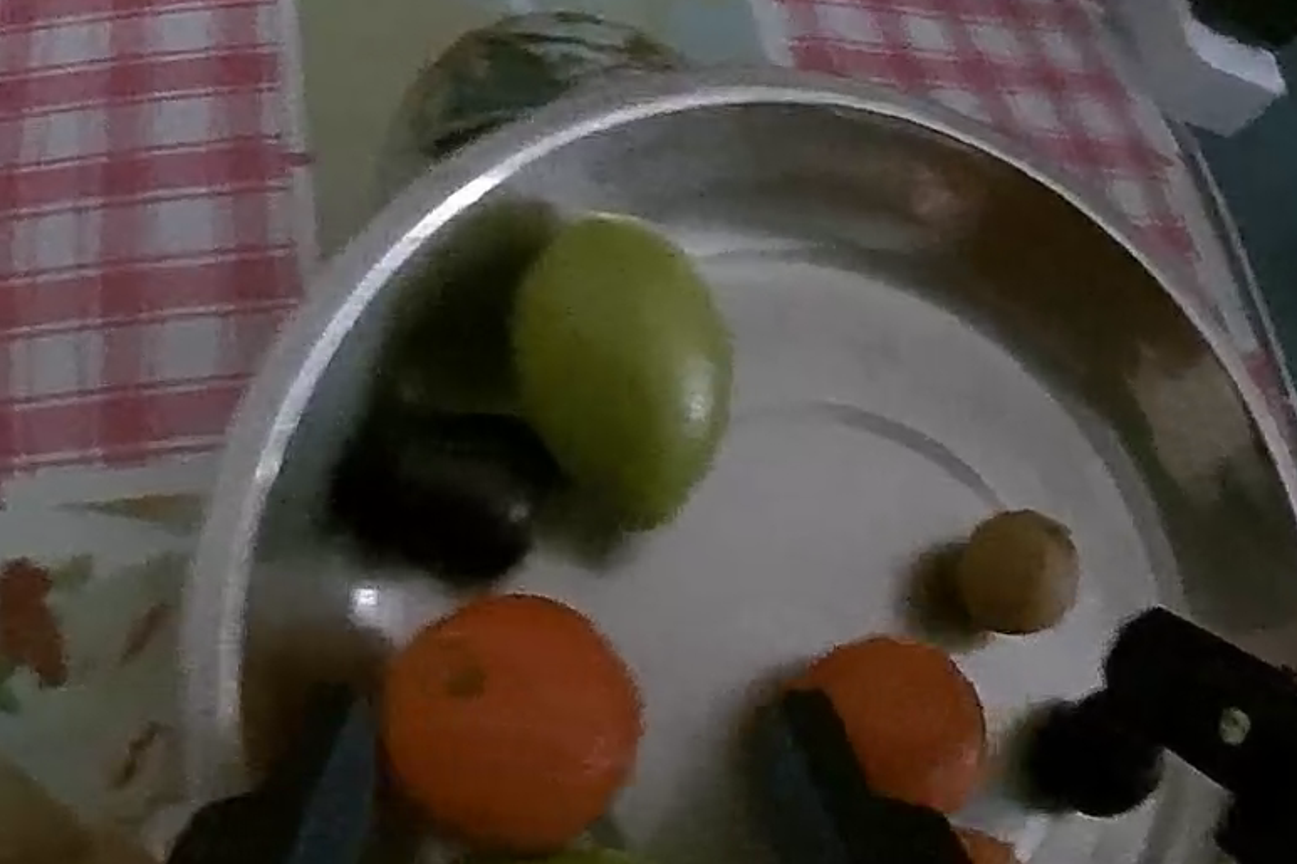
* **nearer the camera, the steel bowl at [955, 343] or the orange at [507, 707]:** The orange
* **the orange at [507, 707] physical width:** 3.7cm
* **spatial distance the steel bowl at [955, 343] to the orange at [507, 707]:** 13.6cm
